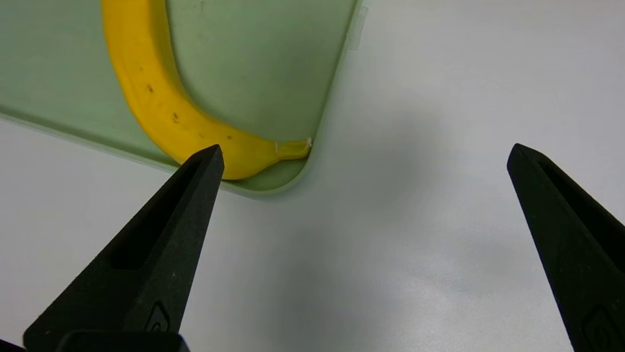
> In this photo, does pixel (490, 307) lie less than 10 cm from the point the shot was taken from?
Nope.
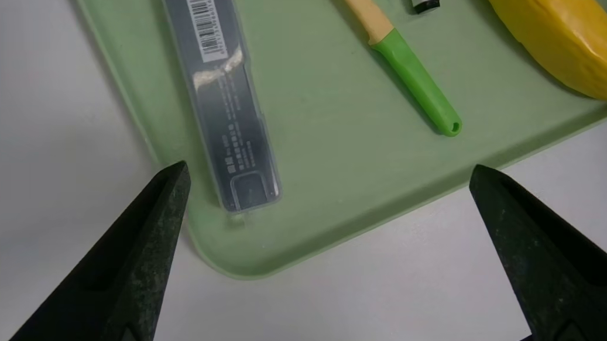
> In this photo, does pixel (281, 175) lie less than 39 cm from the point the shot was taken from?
Yep.
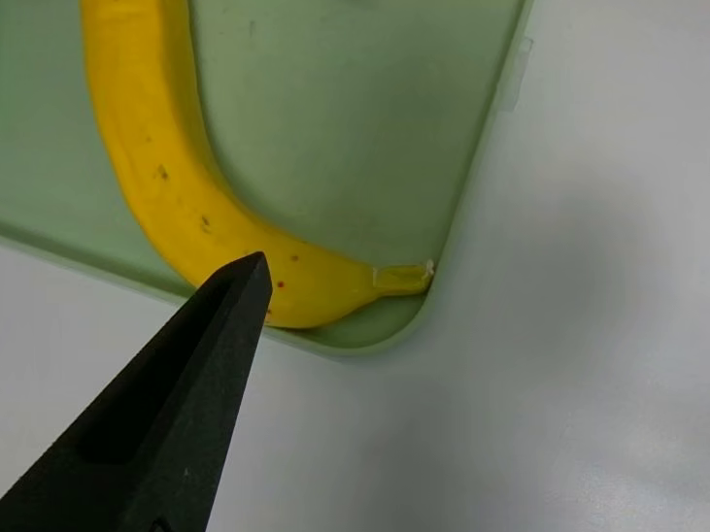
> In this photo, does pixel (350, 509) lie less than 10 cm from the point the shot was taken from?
Nope.
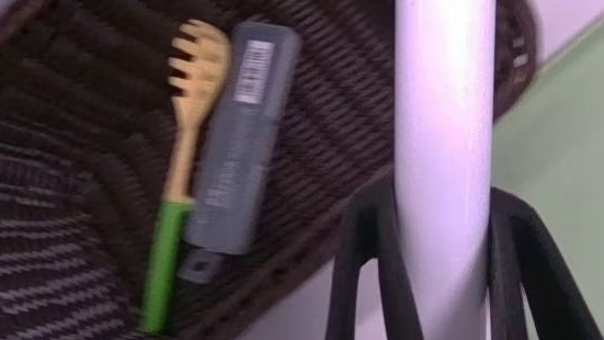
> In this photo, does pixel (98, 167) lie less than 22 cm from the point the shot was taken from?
Nope.
